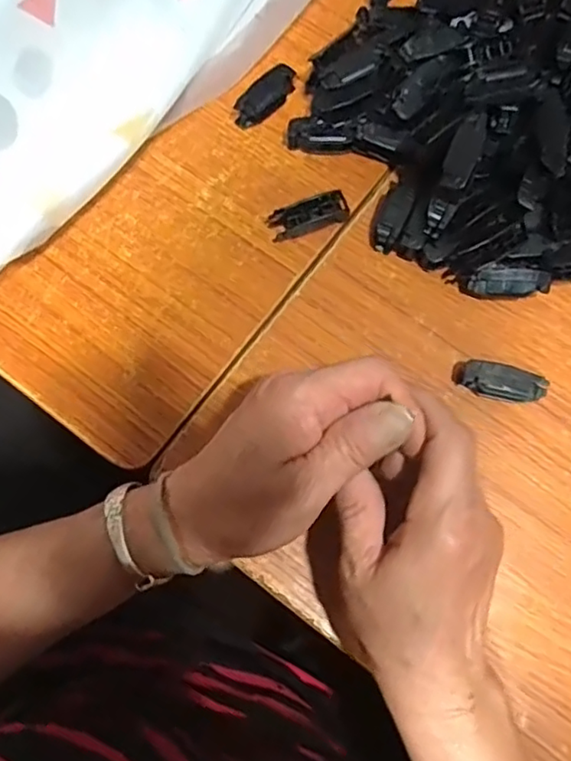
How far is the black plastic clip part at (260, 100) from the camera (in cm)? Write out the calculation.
Edge pixels: (234, 123), (294, 70)
Physical size: about 5.4 cm
Apparent size = sqrt((294 - 234)^2 + (123 - 70)^2) = 80 px
Focal length: about 600 px
Depth = focal length * physical size / apparent size = 600 * 5.4 / 80 = 40.5 cm
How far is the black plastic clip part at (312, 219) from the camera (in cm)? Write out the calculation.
Edge pixels: (268, 227), (346, 200)
Physical size: about 5.3 cm
Apparent size = sqrt((346 - 268)^2 + (227 - 200)^2) = 83 px
Depth = focal length * physical size / apparent size = 600 * 5.3 / 83 = 38.3 cm
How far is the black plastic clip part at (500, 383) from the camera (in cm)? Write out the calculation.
Edge pixels: (453, 370), (547, 392)
Physical size: about 5.7 cm
Apparent size = sqrt((547 - 453)^2 + (392 - 370)^2) = 97 px
Depth = focal length * physical size / apparent size = 600 * 5.7 / 97 = 35.3 cm
